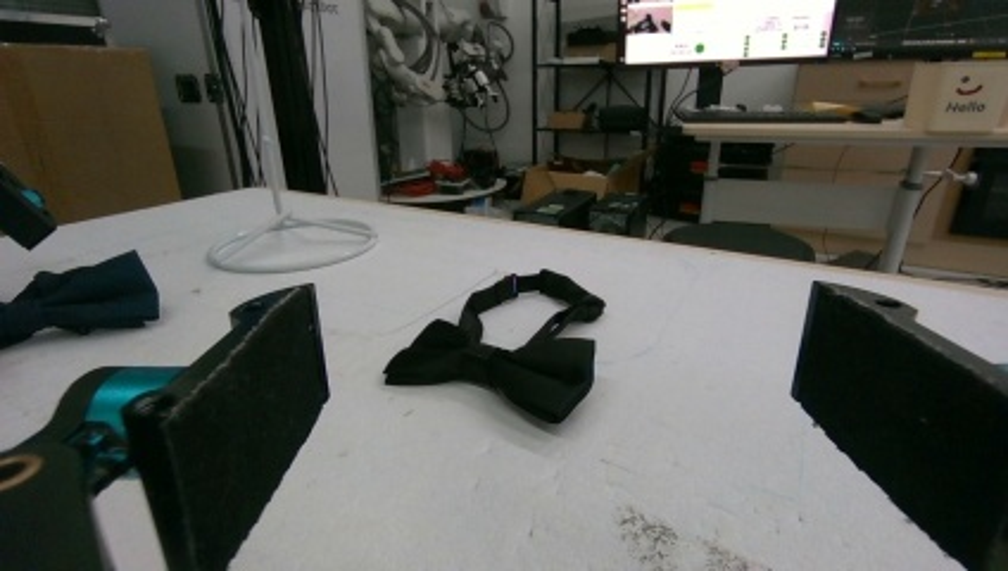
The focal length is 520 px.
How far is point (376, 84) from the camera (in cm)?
269.4
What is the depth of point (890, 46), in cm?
143.0
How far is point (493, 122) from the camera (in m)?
3.483
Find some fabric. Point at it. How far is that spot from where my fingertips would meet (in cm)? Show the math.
Where the fingertips would meet: at (545, 314), depth ≈ 11.2 cm
Fabric: at (98, 296), depth ≈ 29.9 cm
Ahead = object depth − fingertip depth = 29.9 − 11.2 = 18.7 cm
Right of the fingertips ≈ -24.5 cm
Down from the fingertips ≈ 0.0 cm
Straight-line distance = √(ahead² + right² + down²) = √(18.7² + (-24.5)² + 0.0²) = 30.8 cm
